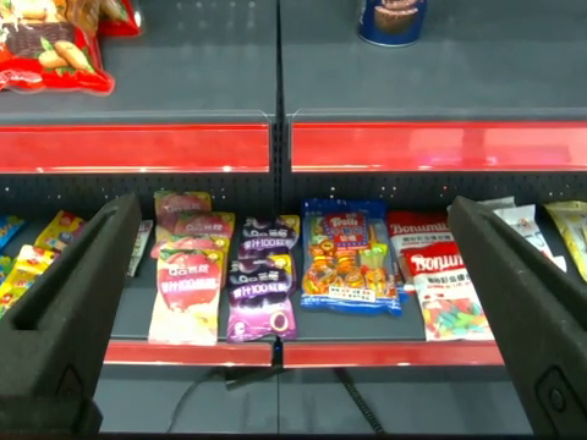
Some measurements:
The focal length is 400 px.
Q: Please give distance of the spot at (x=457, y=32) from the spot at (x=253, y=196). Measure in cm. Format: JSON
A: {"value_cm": 46.1}
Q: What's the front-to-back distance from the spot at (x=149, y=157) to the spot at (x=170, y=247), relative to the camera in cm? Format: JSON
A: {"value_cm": 36.7}
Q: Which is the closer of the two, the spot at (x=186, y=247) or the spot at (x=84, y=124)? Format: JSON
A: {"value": "spot at (x=84, y=124)"}
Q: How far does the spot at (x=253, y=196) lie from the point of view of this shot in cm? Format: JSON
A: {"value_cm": 80.1}
